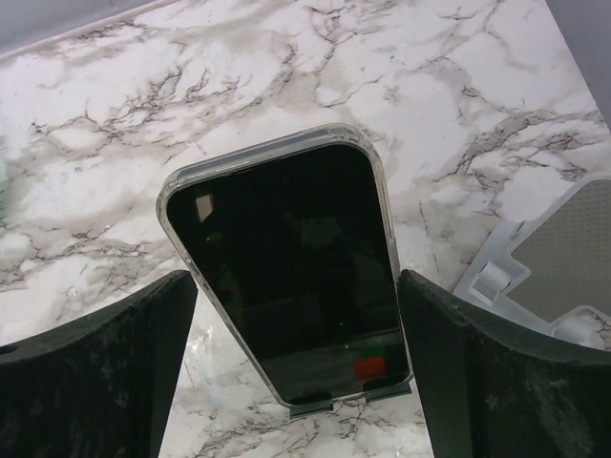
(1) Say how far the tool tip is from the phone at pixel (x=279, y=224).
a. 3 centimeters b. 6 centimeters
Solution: a
